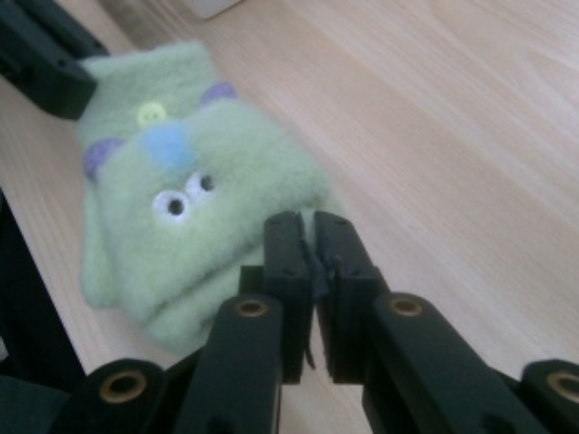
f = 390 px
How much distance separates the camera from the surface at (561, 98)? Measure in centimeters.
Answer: It's 19.2 centimeters away.
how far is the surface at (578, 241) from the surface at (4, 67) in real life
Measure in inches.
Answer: Looks like 8.8 inches.
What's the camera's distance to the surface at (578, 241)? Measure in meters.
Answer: About 0.162 meters.
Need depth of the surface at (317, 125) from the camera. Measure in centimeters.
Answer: It's roughly 19.7 centimeters from the lens.
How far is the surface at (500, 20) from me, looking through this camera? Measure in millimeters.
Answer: Its depth is about 216 millimeters.
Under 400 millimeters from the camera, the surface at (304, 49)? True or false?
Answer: True
